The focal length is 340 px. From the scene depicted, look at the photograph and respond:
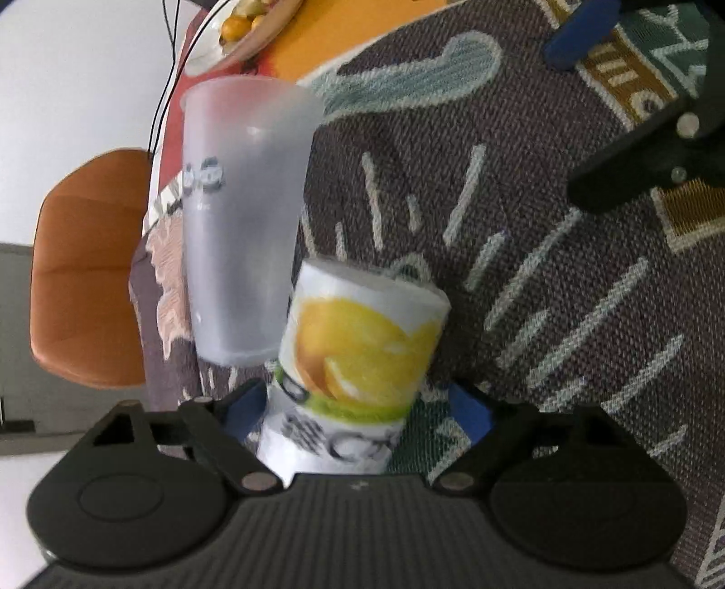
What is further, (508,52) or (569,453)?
(508,52)

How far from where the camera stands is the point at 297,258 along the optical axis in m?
0.203

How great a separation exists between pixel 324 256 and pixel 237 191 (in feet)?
0.206

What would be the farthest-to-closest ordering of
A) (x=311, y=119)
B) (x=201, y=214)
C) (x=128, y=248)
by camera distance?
(x=128, y=248) > (x=311, y=119) > (x=201, y=214)

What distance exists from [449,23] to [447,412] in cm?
20.7

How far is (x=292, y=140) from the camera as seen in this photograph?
0.172 m

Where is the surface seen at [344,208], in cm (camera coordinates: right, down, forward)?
(-0.8, -5.3, 18.5)

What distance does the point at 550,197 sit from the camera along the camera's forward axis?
127 millimetres

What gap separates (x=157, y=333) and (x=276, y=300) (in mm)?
202

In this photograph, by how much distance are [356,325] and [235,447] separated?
0.053m

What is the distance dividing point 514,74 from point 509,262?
0.102 m

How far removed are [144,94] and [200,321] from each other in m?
0.831

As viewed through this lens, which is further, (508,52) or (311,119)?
(311,119)

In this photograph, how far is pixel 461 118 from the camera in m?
0.149

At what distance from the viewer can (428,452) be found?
153mm

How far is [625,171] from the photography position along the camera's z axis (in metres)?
0.064

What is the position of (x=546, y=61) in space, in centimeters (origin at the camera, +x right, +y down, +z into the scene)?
(9.7, -12.5, 12.0)

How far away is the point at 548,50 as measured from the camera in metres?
0.112

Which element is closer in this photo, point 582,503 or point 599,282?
point 582,503

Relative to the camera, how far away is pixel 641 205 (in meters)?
0.104

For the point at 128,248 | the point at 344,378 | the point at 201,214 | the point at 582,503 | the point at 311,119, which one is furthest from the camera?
the point at 128,248

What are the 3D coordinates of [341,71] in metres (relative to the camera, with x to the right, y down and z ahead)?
(-0.010, -0.139, 0.168)

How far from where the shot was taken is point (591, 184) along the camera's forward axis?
75 millimetres
